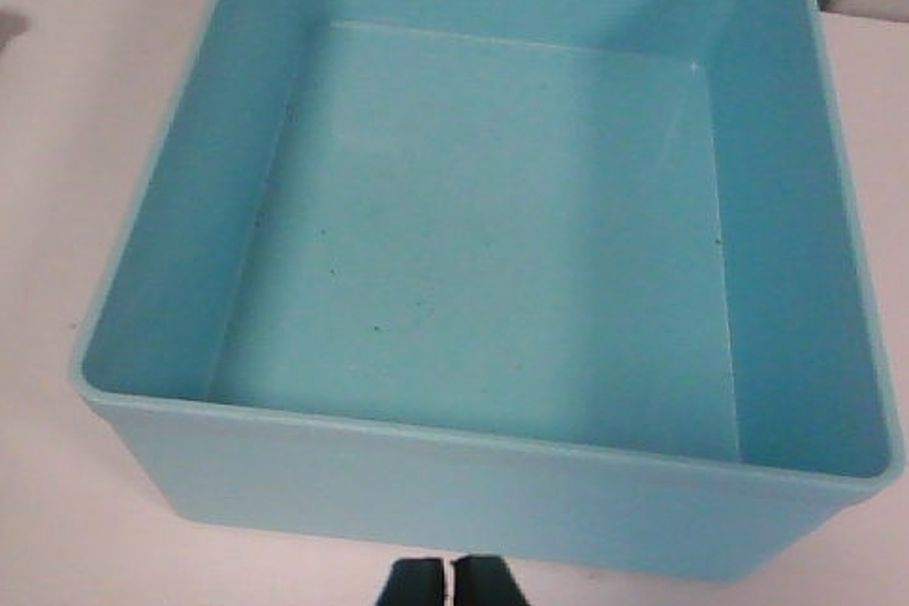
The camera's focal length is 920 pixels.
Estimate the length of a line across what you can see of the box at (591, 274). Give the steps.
Real size ≈ 23.1 cm
Edges: (111, 274), (864, 274)
Size in pixels = 864 - 111 = 753 px
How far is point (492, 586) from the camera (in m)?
0.10
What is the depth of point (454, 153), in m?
0.45
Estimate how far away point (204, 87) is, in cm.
33.6
